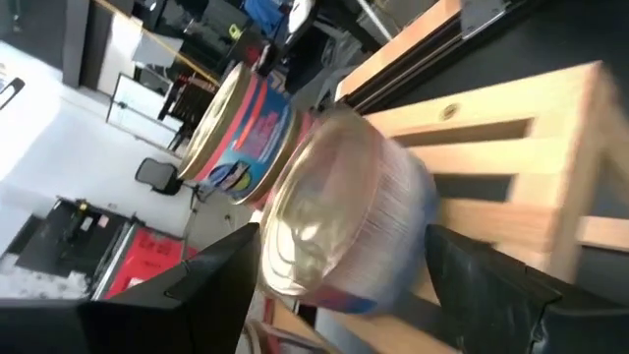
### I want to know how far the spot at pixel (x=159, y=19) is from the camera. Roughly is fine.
324 cm

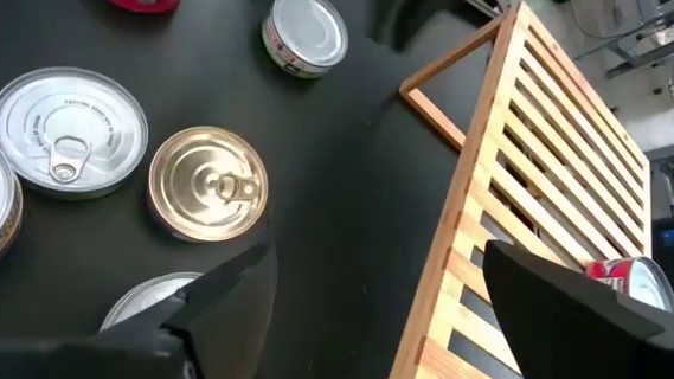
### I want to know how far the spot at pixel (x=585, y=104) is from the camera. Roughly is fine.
37 cm

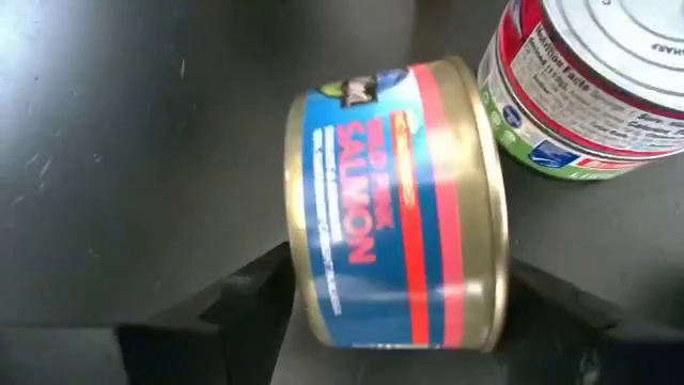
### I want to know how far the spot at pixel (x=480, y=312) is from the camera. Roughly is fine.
7 cm

